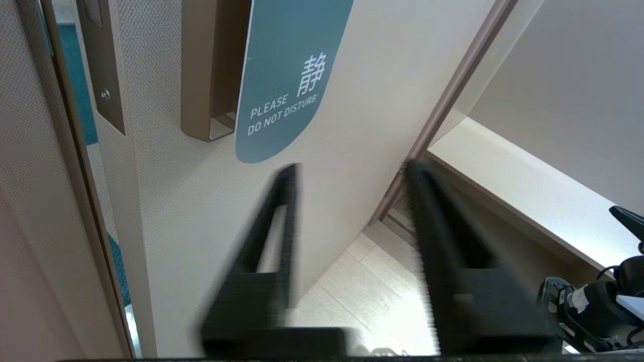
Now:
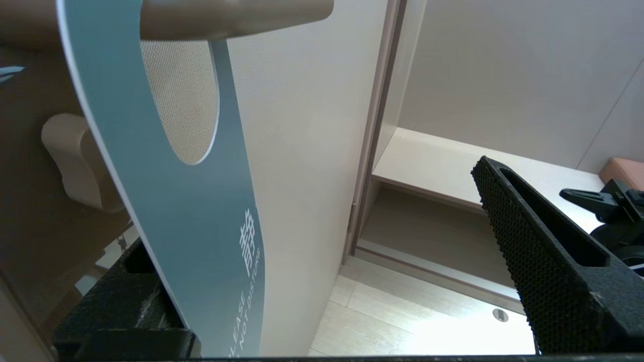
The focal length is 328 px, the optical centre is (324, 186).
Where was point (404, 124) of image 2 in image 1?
[474, 116]
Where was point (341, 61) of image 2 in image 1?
[442, 20]
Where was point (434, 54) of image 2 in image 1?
[532, 52]
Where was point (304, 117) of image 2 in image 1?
[392, 59]
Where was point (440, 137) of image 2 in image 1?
[506, 138]
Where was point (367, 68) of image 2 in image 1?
[460, 41]
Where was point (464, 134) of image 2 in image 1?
[530, 143]
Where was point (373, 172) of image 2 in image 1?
[429, 148]
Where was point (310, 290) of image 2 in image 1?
[336, 227]
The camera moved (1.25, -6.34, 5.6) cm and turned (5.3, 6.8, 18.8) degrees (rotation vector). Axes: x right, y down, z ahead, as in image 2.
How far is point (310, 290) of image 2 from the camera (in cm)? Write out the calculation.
Match in image 1: (336, 227)
Lens distortion: small
With the camera's turn undone = (336, 227) rotated by (-5.3, -6.8, -18.8) degrees = (315, 258)
Parallax in y = 258 − 290 = -32 px
Pixels from centre = 258 − 186 = 72 px
Depth = (focal length × move down − pixels from centre × move ahead) / parallax = (328 × (-6.34) − 72 × 5.6) / (-32) = (-2079.52 − 403.2) / (-32) = -2482.72 / (-32) = 77.6 cm
